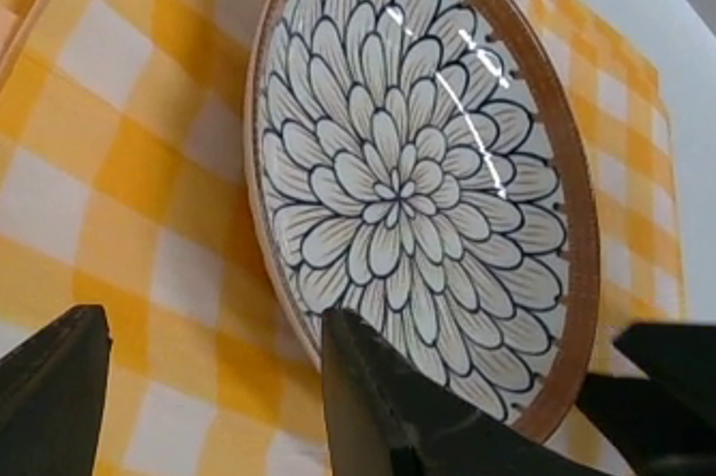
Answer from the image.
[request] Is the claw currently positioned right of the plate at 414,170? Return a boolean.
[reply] False
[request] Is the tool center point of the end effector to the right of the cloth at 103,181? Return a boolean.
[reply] True
